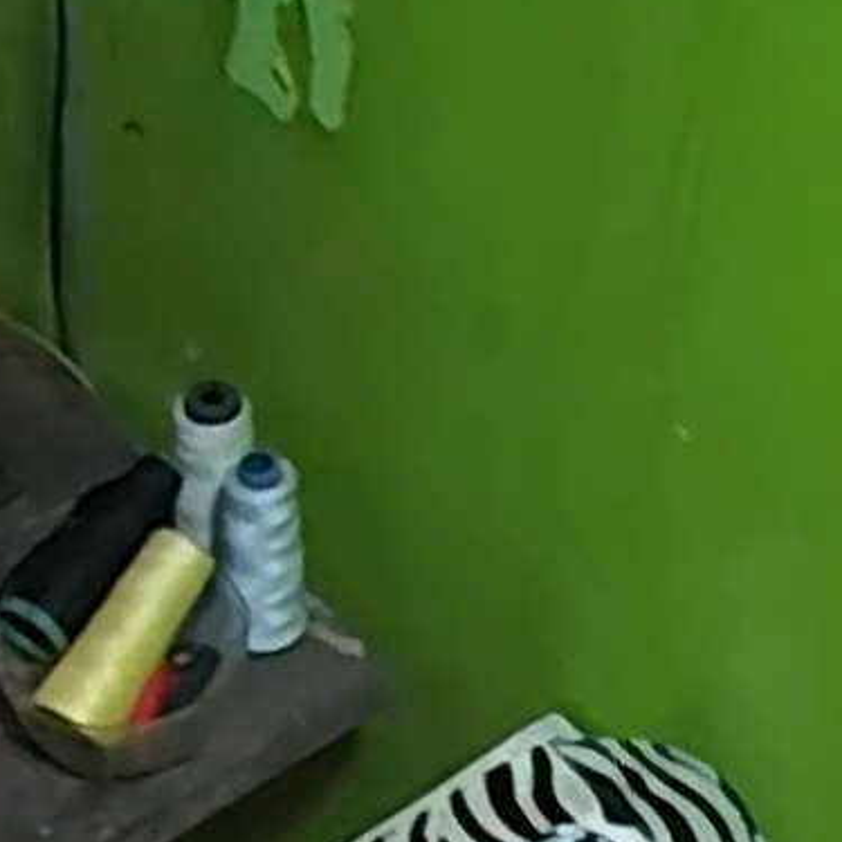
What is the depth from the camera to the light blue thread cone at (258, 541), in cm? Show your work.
Edges: (250, 451), (271, 656)
Physical span parallel to the image plane: about 10.5 cm
Apparent span = sqrt((271 - 250)^2 + (656 - 451)^2) = 206 px
Focal length: about 1800 px
Depth = focal length * physical span / apparent span = 1800 * 10.5 / 206 = 91.7 cm
